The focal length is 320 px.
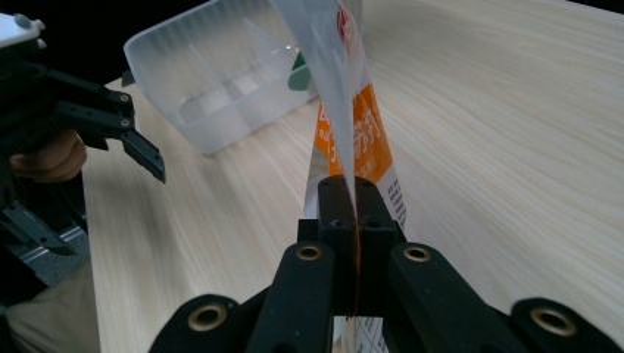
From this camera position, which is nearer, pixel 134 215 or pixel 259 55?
pixel 134 215

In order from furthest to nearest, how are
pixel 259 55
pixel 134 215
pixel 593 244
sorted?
1. pixel 259 55
2. pixel 134 215
3. pixel 593 244

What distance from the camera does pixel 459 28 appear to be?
0.401m

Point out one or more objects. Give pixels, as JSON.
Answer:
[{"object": "thin bag", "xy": [361, 138]}, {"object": "clear tub", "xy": [221, 81]}]

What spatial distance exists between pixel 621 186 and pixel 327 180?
249mm

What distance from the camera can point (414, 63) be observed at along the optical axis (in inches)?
14.72

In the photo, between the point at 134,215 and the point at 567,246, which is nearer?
the point at 567,246

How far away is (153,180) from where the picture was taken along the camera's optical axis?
1.114 ft

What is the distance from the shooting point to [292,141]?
0.332 m

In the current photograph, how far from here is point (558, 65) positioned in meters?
0.324

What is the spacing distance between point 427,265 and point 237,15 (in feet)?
1.334

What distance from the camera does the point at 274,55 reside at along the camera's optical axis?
39.9cm

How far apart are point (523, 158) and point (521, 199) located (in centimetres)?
4.2

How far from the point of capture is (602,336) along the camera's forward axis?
50mm

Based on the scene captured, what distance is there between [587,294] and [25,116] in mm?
375

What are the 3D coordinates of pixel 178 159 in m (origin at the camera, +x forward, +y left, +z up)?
(0.352, 0.146, 0.019)

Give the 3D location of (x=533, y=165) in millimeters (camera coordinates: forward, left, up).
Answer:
(256, -179, 9)

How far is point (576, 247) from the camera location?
21.1cm
